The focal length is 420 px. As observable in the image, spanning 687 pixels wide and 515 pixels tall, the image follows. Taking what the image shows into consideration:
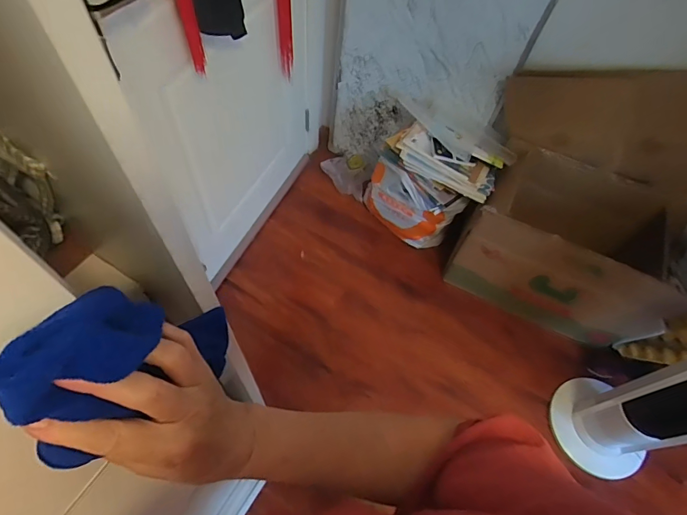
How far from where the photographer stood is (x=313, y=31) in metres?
1.456

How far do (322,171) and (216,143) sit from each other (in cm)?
65.5

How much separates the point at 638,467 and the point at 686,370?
0.466 meters

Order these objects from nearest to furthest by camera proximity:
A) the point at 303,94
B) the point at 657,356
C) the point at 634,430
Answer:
the point at 634,430, the point at 657,356, the point at 303,94

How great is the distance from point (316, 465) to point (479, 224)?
3.552ft

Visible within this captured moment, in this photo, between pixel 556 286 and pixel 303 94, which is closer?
pixel 556 286

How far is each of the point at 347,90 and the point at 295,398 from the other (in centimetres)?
113.4

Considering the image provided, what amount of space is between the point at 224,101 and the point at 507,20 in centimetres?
83.8

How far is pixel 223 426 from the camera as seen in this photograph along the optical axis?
0.301m

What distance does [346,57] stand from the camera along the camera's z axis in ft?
4.902

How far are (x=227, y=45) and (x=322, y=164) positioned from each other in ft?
2.556

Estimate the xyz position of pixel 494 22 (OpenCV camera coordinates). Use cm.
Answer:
(44.0, -68.3, 120.6)

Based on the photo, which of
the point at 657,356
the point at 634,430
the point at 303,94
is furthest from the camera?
the point at 303,94

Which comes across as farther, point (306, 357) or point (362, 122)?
point (362, 122)

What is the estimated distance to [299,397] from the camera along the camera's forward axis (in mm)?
1326

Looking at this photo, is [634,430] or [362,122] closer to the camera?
[634,430]

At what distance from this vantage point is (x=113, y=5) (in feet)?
2.196

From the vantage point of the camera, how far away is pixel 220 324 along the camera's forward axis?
385mm

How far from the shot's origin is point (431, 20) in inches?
50.35

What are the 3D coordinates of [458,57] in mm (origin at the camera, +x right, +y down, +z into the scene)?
(362, -633, 1313)

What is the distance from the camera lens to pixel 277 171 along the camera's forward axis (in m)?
1.644

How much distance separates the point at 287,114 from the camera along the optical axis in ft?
5.020

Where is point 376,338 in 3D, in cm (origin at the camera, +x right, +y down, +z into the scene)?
(12.1, 30.0, 153.1)
